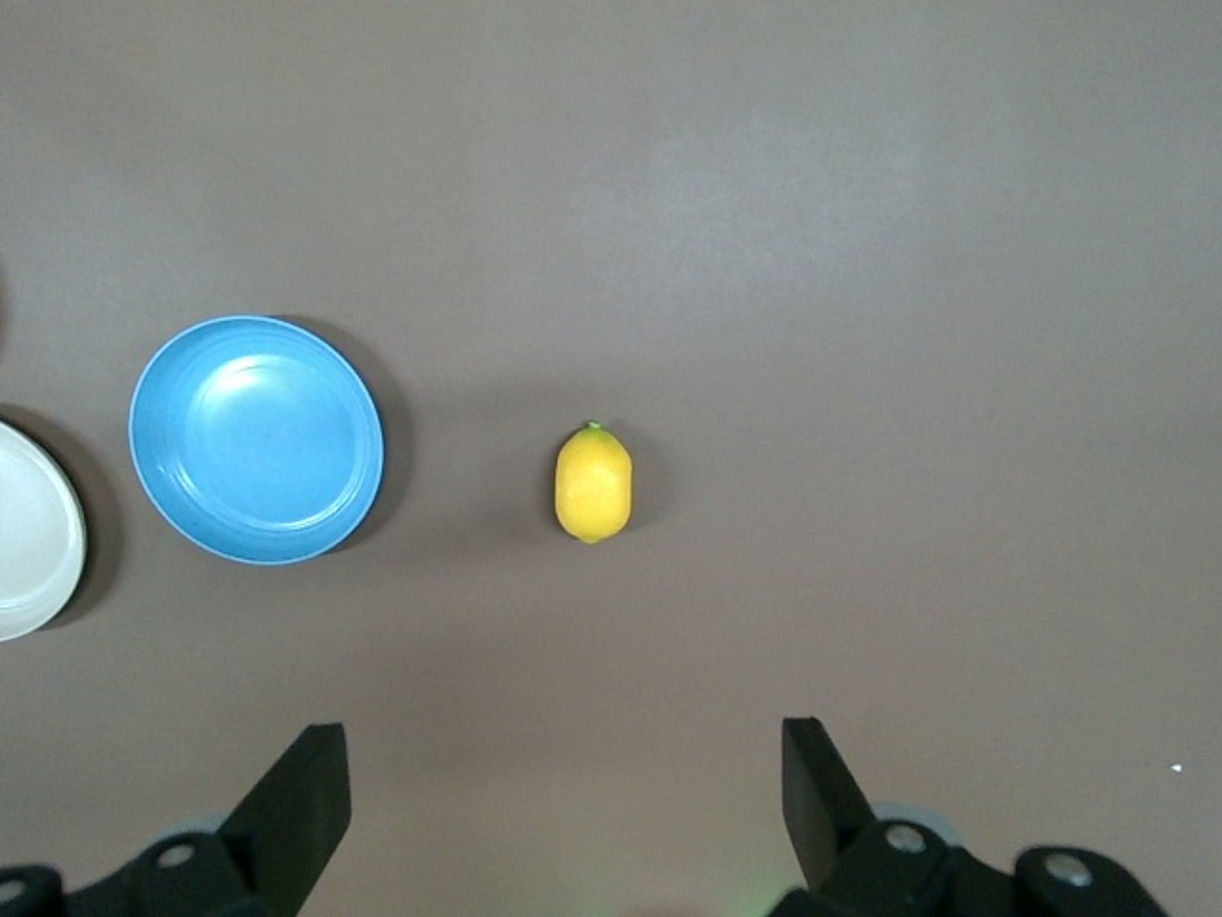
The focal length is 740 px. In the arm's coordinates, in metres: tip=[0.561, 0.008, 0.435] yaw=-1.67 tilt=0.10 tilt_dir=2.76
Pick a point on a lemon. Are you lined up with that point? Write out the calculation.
Lemon: at (592, 463)
Spot straight below the gripper: (611, 422)
Gap right in the picture: about -0.013 m
Gap up in the picture: about -0.021 m
Picture right, in the arm's axes = (cos(yaw), sin(yaw)) = (cos(-1.67), sin(-1.67)) = (-0.099, -0.995)
Picture up, in the arm's axes = (-sin(yaw), cos(yaw)) = (0.995, -0.099)
Move = gap right * picture right + gap up * picture up = -0.013 * (-0.099, -0.995) + (-0.021) * (0.995, -0.099) = (-0.020, 0.015) m
New position = tip + move = (0.561, 0.008) + (-0.020, 0.015) = (0.541, 0.023) m
Length of the move = sqrt((-0.020)^2 + 0.015^2) = 0.025 m
Lined up (within 0.02 m)? 0.025 >= 0.02, so no
